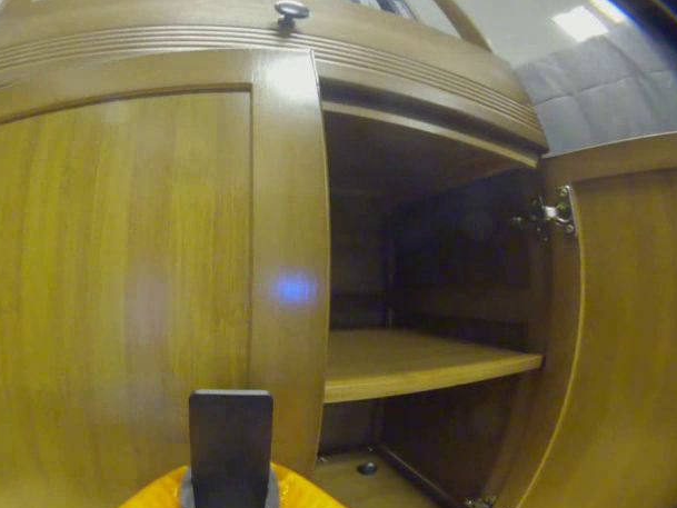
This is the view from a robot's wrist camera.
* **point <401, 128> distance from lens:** 28.2 centimetres
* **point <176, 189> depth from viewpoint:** 15.9 centimetres
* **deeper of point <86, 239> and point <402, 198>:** point <402, 198>
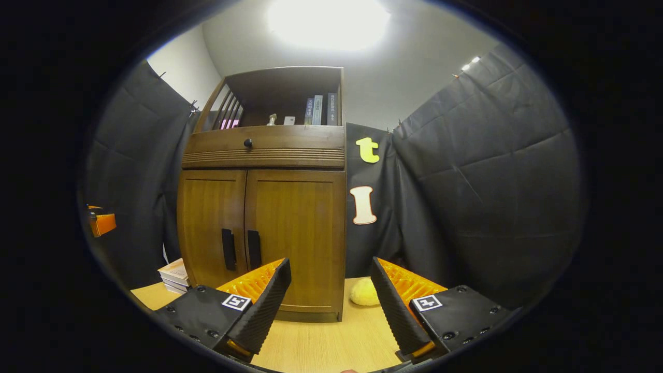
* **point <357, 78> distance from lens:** 141.7 centimetres
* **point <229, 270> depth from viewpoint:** 36.0 centimetres
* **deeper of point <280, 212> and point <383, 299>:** point <280, 212>
